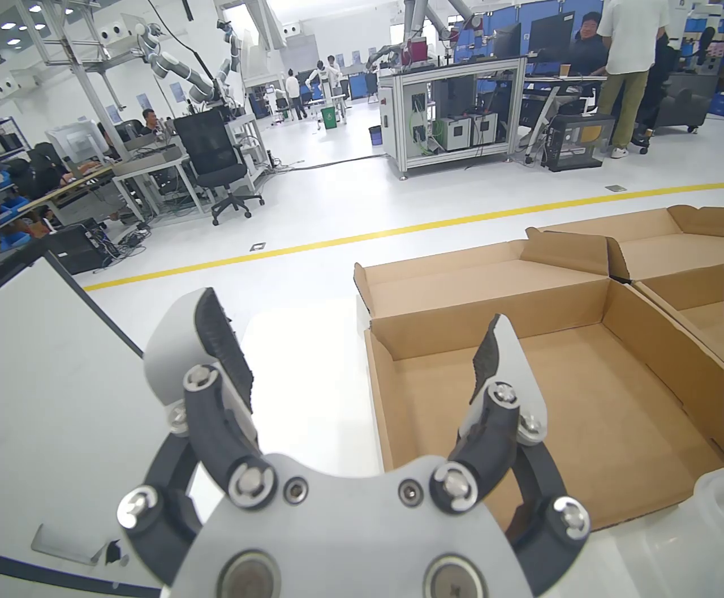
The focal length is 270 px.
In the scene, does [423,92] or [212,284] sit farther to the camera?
[423,92]

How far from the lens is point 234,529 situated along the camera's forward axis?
0.05 meters

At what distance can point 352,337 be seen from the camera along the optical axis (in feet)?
1.40

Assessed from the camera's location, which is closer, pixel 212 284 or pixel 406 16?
pixel 212 284

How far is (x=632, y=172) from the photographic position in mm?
2303

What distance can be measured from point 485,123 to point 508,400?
3581 mm

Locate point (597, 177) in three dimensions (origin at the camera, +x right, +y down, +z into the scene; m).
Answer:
(2.223, -1.140, 2.311)

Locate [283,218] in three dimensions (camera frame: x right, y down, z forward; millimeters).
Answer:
(-710, -869, 2773)

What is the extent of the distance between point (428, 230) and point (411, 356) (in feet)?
6.26

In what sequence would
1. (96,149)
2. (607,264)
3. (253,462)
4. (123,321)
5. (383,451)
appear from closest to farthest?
(253,462) → (383,451) → (607,264) → (123,321) → (96,149)

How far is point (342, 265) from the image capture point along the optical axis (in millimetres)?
1943

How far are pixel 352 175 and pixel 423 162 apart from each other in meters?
0.91

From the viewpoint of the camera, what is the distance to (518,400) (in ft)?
0.27

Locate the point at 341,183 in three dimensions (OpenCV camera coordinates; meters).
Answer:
(-0.136, -1.440, 3.242)

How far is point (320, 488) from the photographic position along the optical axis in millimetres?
60

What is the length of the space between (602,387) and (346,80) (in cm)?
717.4

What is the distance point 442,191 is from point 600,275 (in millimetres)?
2539

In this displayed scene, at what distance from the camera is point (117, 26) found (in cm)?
291.4

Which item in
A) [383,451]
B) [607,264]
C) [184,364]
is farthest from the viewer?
[607,264]

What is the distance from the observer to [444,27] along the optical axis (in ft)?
9.37

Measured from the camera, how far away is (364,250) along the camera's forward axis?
204.9 cm

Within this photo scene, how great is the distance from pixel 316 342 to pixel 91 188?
14.480 feet

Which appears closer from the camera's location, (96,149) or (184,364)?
(184,364)
